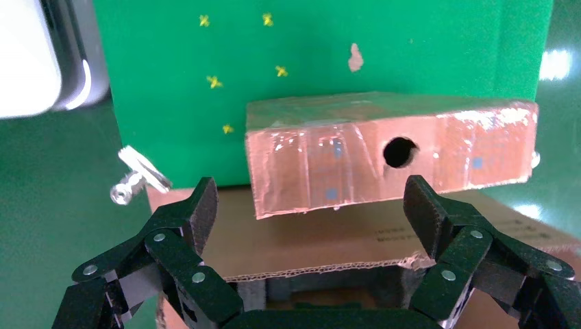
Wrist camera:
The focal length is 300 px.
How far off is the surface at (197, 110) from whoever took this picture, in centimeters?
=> ~38.2 centimeters
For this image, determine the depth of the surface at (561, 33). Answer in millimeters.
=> ~382 millimeters
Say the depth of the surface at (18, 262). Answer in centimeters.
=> ~44.3 centimeters
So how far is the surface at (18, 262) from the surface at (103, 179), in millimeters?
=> ~195 millimeters
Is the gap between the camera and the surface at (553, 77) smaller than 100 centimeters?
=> yes
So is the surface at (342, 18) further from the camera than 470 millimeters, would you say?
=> no
